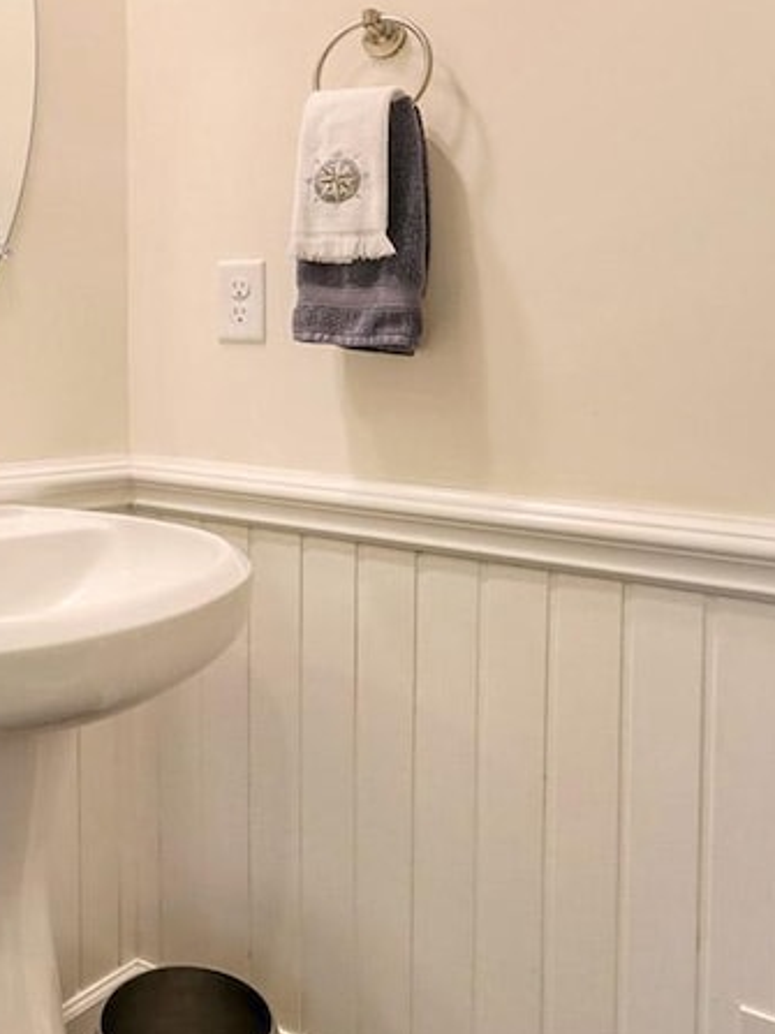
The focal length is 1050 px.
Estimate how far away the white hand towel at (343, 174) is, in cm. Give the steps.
Opposite edges: (344, 88), (342, 264)
Actual span ≈ 20.8 cm
Span in the image = √((344 - 342)² + (264 - 88)²) = 176 px
Distance from the camera = focal length · actual span / span in the image = 1050 · 20.8 / 176 = 124.1 cm
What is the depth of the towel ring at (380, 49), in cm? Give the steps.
Opposite edges: (315, 62), (435, 62)
Actual span ≈ 14.8 cm
Span in the image = 435 - 315 = 120 px
Distance from the camera = focal length · actual span / span in the image = 1050 · 14.8 / 120 = 129.5 cm
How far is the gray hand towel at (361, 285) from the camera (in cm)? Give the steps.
Opposite edges: (394, 93), (371, 353)
Actual span ≈ 30.6 cm
Span in the image = √((394 - 371)² + (353 - 93)²) = 261 px
Distance from the camera = focal length · actual span / span in the image = 1050 · 30.6 / 261 = 123.1 cm
